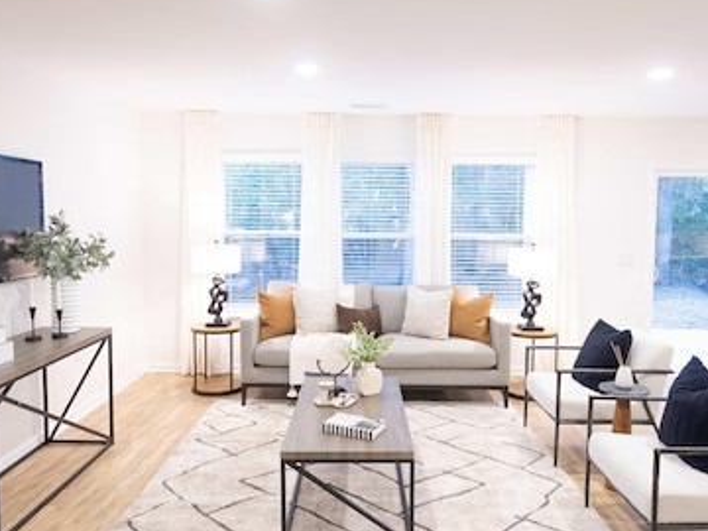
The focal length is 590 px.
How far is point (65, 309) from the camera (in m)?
3.842
